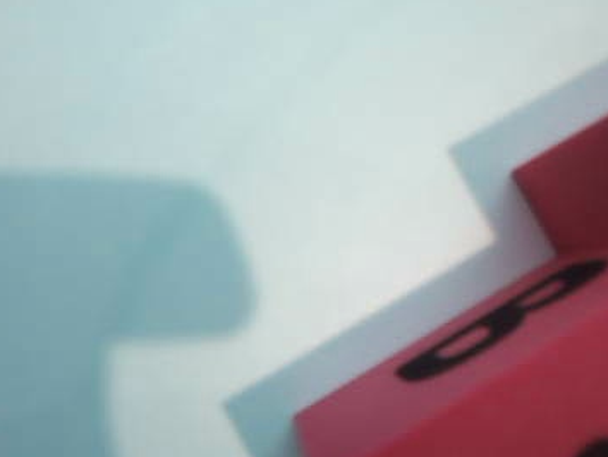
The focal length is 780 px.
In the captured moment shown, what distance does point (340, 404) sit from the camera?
0.338 ft

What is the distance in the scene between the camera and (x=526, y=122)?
12.8 centimetres

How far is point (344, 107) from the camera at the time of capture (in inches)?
4.97

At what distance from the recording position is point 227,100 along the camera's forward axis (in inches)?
4.93

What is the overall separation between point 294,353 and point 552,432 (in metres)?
0.057

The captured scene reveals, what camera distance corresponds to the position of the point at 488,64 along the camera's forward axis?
12.8 centimetres

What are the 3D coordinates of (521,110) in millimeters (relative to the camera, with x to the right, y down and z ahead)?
(36, -20, 128)

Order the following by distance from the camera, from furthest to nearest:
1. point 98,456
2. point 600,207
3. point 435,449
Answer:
1. point 98,456
2. point 600,207
3. point 435,449

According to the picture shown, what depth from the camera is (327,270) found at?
0.405 ft

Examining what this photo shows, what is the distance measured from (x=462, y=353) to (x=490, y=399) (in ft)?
0.063

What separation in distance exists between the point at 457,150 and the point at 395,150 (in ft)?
0.034

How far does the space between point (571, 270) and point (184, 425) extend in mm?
62

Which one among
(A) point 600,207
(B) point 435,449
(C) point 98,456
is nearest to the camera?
(B) point 435,449

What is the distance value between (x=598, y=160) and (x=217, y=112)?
0.059 metres

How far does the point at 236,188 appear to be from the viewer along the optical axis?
0.407 feet

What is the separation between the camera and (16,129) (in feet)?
0.404

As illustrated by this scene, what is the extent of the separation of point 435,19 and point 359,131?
2.3 centimetres

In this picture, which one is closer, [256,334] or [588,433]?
[588,433]

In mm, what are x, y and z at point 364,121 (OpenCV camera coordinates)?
(10, -17, 126)

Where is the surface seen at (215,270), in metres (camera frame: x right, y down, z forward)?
(-0.013, 0.007, 0.122)

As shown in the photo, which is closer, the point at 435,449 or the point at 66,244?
the point at 435,449

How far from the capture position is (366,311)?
0.404 ft
